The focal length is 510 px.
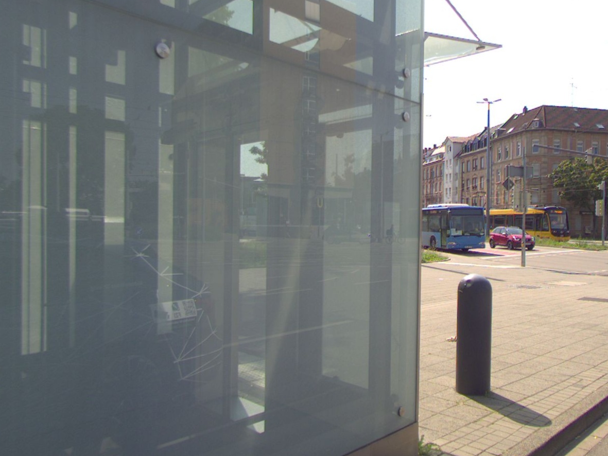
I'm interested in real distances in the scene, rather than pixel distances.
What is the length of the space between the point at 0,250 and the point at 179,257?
23.7 inches

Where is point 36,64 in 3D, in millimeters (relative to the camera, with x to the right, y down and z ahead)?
(-838, -495, 1664)

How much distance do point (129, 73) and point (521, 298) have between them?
10.2m

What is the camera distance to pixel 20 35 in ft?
5.39

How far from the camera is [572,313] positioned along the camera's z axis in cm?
838

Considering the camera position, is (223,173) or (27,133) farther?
(223,173)

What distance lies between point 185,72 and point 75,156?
536mm

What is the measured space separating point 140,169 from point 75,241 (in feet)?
1.11

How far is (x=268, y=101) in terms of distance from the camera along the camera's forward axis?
229 centimetres

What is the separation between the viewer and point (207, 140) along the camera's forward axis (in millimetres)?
2112

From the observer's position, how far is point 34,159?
1.69 meters

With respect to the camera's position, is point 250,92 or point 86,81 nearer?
point 86,81

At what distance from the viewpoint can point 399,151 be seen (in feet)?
9.69

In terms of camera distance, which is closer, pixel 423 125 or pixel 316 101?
pixel 316 101

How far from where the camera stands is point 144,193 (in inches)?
76.4

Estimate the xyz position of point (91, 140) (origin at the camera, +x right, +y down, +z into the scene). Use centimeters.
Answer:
(-72, -29, 179)

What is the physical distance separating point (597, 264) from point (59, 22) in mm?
24716

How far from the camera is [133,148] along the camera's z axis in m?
1.90

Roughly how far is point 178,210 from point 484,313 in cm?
757

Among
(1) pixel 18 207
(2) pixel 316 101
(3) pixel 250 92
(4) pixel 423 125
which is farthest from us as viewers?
(4) pixel 423 125

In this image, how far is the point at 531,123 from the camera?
7350 cm

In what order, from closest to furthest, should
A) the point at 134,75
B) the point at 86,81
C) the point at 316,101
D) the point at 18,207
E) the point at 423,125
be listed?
the point at 18,207
the point at 86,81
the point at 134,75
the point at 316,101
the point at 423,125

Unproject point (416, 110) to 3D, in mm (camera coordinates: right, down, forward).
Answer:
(680, -679, 3040)
